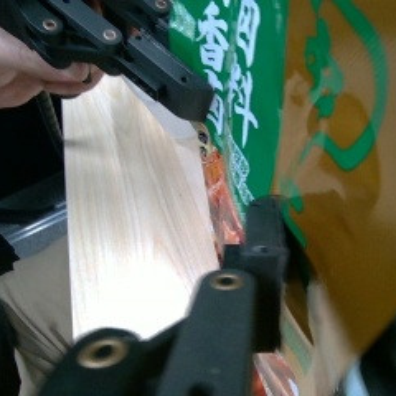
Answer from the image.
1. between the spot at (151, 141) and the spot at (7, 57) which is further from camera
spot at (151, 141)
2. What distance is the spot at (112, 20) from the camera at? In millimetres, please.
191
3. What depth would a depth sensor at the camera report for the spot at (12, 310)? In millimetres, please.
395
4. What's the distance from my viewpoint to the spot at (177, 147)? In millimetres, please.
330
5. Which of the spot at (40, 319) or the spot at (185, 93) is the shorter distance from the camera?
spot at (185, 93)
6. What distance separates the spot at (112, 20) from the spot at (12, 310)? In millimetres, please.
322
